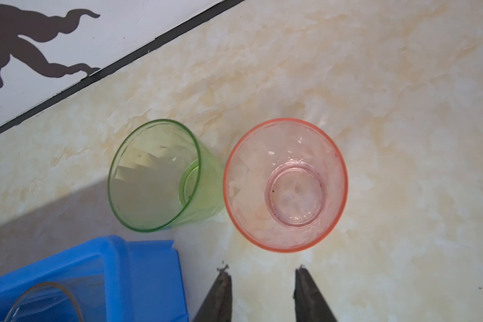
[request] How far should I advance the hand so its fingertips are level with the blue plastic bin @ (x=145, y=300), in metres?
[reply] 0.052 m
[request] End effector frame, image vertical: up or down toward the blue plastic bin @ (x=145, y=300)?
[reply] Down
